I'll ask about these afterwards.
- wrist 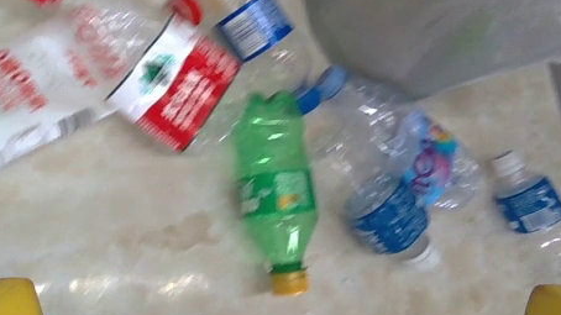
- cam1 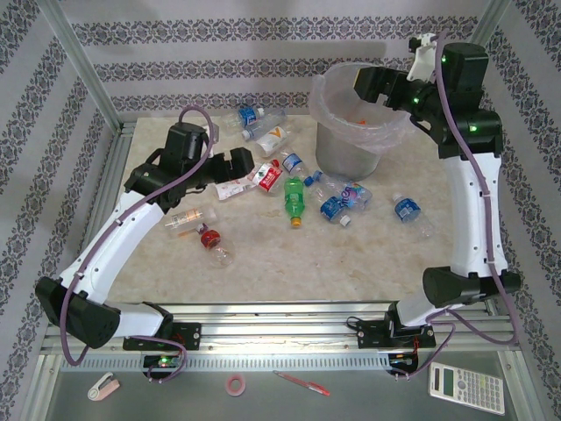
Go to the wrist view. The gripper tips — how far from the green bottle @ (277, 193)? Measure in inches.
Around 10.8 inches to the green bottle @ (277, 193).
